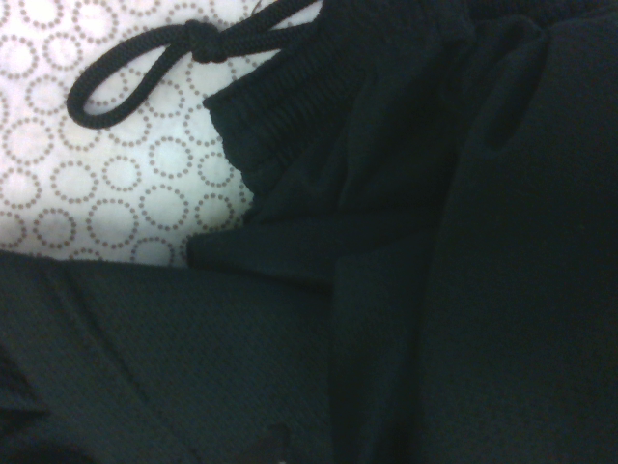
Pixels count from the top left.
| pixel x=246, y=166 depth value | 19 cm |
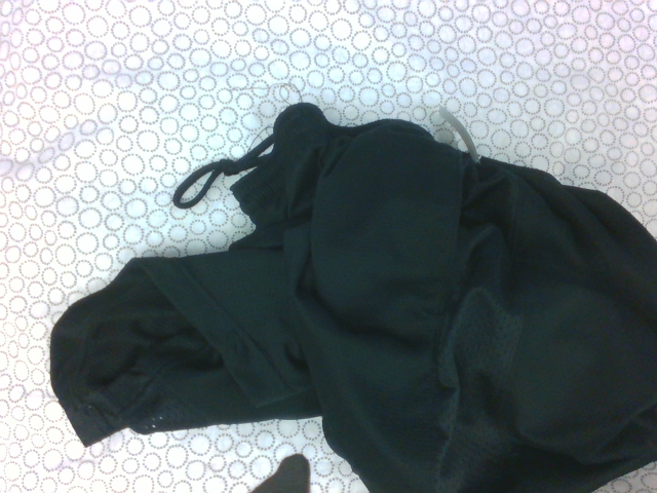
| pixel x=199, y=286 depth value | 44 cm |
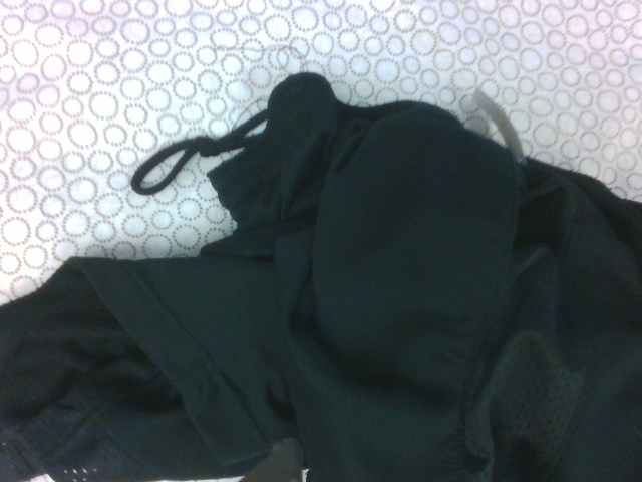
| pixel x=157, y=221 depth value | 37 cm |
